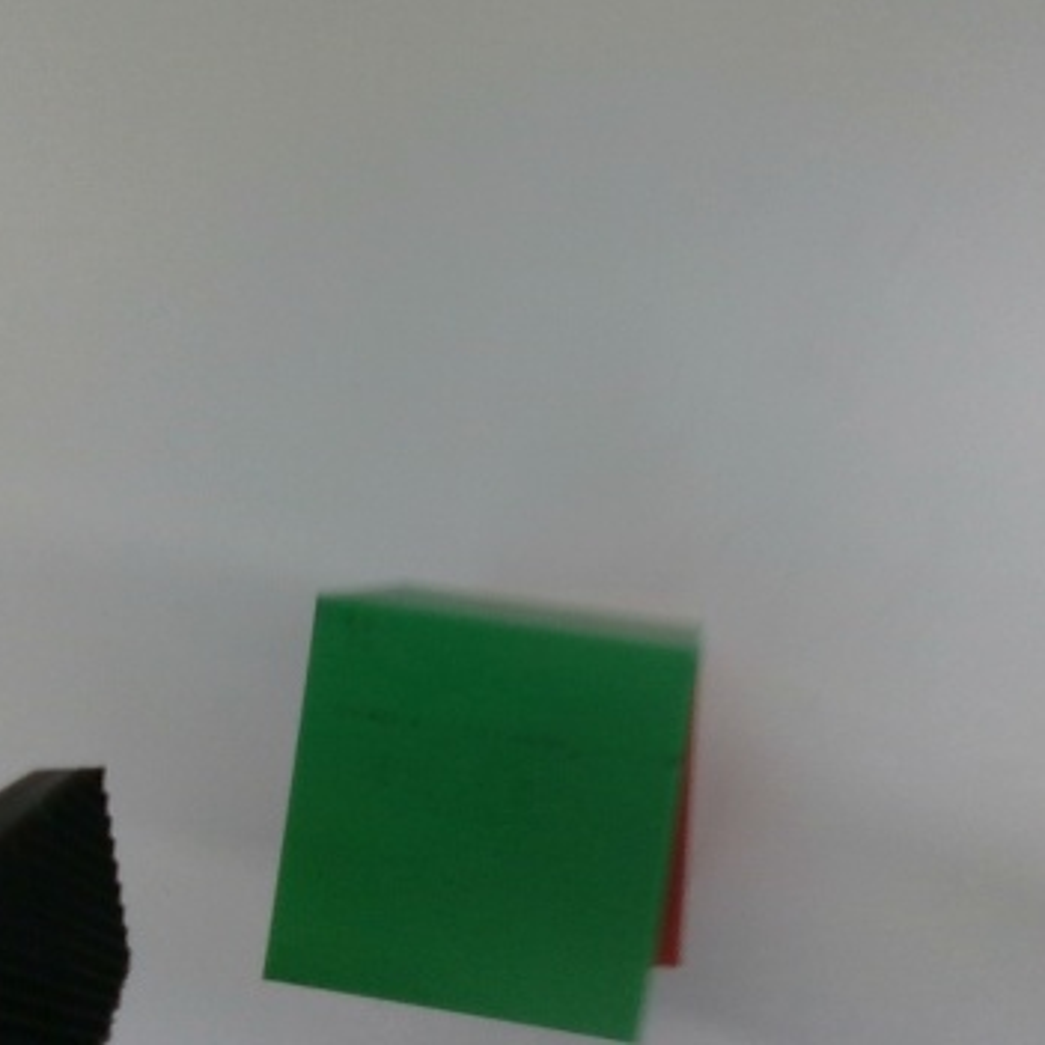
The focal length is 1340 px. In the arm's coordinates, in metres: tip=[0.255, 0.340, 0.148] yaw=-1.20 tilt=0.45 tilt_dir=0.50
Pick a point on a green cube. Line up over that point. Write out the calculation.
Green cube: pixel (495, 718)
Going straight down, the gripper lands at: (621, 818)
Error right in the image ≈ -0.016 m
Error up in the image ≈ 0.012 m
Image right, in the arm's axes = (cos(yaw), sin(yaw)) = (cos(-1.20), sin(-1.20)) = (0.362, -0.932)
Image up, in the arm's axes = (-sin(yaw), cos(yaw)) = (0.932, 0.362)
Move = error right * image right + error up * image up = -0.016 * (0.362, -0.932) + 0.012 * (0.932, 0.362) = (0.005, 0.019) m
New position = tip + move = (0.255, 0.340) + (0.005, 0.019) = (0.260, 0.359) m
Distance to move = sqrt(0.005^2 + 0.019^2) = 0.01965 m
Lined up before moving (within 0.02 m)? 0.01965 < 0.02, so yes
